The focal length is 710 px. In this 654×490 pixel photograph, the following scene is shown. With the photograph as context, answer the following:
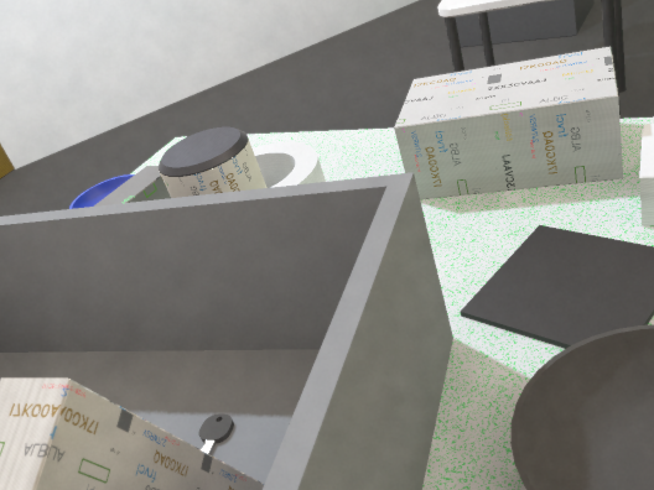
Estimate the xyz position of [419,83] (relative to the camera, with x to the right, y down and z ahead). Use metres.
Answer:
(0.081, -0.142, 0.621)

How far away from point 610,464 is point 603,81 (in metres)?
0.305

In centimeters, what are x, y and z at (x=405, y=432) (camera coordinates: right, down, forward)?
(3.8, 8.9, 33.6)

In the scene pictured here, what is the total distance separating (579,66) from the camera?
1.832ft

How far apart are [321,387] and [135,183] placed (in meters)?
0.462

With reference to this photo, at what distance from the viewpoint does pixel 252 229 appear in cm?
41.9

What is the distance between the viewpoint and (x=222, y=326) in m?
0.477

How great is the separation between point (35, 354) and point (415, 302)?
337 mm

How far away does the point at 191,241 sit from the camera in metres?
0.439

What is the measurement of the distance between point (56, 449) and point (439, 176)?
0.413 m

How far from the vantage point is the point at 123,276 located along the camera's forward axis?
47.6 centimetres

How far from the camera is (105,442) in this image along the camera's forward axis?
241 mm

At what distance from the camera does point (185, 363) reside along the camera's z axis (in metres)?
0.492

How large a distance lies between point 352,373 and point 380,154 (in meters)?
0.435

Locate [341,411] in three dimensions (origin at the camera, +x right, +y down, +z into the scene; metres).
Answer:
(0.005, 0.062, 0.263)

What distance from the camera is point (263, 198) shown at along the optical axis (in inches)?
15.88

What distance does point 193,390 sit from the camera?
0.465m
